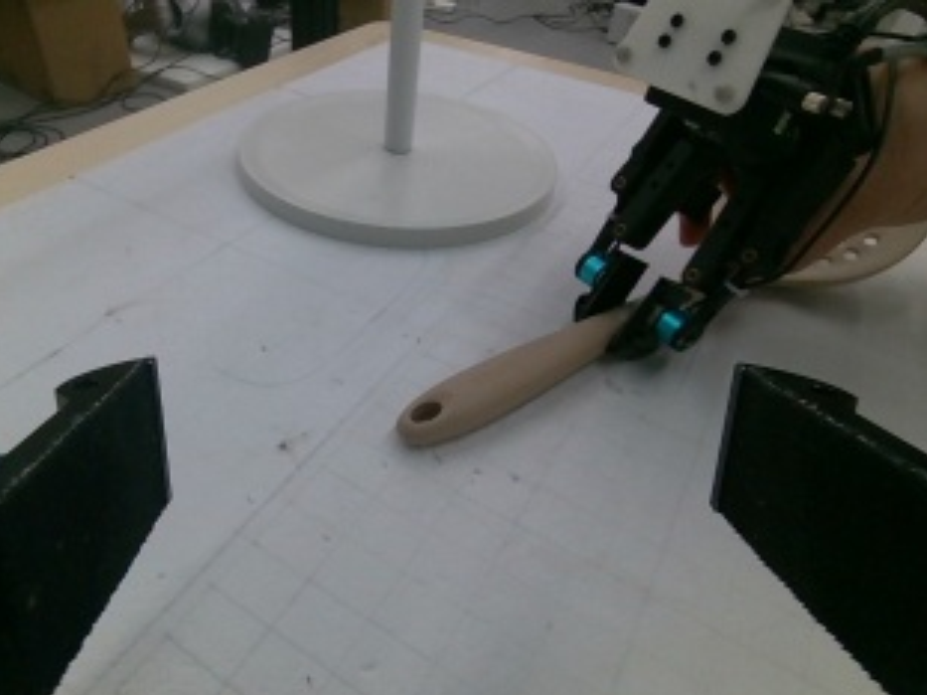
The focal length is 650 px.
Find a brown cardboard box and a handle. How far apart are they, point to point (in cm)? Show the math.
Brown cardboard box: at (52, 46), depth ≈ 190.1 cm
Handle: at (505, 380), depth ≈ 26.6 cm
Offset in the image plane ≈ 137.6 cm
Depth offset = 190.1 − 26.6 = 163.5 cm
Distance = √(offset in the image plane² + depth offset²) = √(137.6² + 163.5²) = 213.7 cm
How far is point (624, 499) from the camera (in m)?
0.243
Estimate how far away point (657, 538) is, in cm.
23.1
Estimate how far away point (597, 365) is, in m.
0.299
